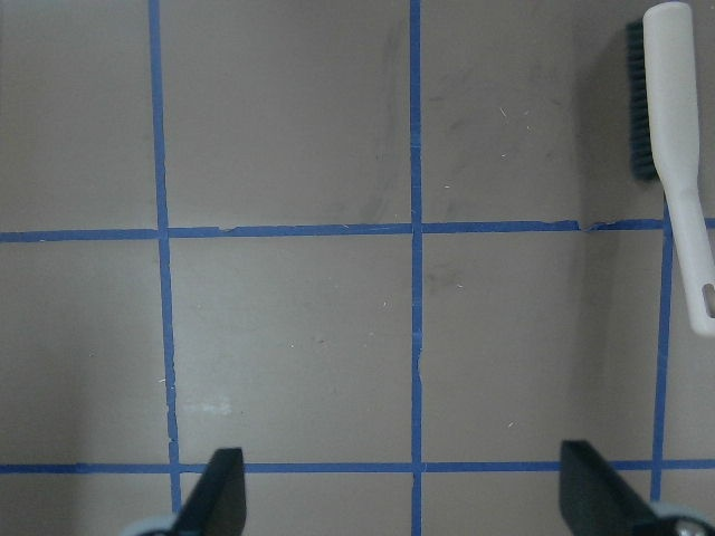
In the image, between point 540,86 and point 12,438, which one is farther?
point 12,438

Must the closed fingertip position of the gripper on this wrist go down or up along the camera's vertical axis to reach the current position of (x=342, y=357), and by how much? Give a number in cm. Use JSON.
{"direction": "down", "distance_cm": 2.8}

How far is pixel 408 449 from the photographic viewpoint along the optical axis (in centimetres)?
51.3

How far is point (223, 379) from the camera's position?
1.675 ft

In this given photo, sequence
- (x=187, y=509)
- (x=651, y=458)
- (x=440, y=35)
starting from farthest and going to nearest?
1. (x=651, y=458)
2. (x=440, y=35)
3. (x=187, y=509)

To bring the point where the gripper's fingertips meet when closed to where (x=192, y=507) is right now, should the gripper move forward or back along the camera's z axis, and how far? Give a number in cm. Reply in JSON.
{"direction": "back", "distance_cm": 4.6}

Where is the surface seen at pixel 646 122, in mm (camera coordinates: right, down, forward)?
(263, -135, 473)

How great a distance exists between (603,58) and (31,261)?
57.1 cm

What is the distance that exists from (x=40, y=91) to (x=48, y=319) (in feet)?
0.717

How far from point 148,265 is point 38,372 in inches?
6.24

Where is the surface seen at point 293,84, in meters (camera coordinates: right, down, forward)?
(-0.060, -0.171, 0.478)

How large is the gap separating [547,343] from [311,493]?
27.7 cm

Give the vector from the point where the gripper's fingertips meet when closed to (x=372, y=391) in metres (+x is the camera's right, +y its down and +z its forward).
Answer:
(0.001, 0.061, 0.347)

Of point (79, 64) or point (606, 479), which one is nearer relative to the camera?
point (606, 479)

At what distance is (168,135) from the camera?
1.592 ft

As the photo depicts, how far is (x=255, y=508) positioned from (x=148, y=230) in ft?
0.975

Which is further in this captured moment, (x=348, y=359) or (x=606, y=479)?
(x=348, y=359)

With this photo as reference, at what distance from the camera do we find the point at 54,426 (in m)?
0.521

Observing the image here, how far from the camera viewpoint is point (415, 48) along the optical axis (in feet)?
1.548

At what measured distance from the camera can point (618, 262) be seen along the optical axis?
1.604 feet

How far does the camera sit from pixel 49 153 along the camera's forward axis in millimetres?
490

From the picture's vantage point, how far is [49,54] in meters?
0.479

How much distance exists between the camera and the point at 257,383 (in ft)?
1.673

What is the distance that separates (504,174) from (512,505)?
0.326 meters

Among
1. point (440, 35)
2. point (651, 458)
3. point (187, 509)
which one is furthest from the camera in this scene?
point (651, 458)

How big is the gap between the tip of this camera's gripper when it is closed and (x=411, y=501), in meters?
0.401

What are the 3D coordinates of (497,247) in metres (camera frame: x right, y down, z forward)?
(0.131, -0.021, 0.490)
